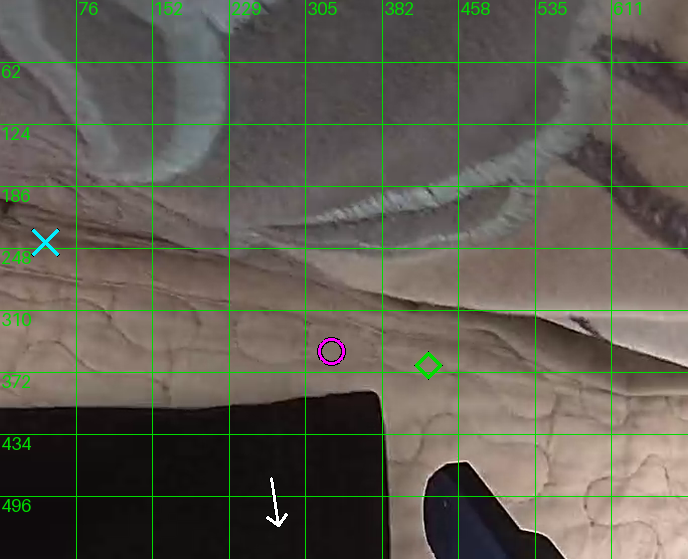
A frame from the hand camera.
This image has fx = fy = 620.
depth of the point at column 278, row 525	122 mm.
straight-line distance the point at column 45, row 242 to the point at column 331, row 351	73 mm.
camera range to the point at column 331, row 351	140 mm.
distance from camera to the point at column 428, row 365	144 mm.
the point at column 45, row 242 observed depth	135 mm.
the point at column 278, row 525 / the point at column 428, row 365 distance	50 mm.
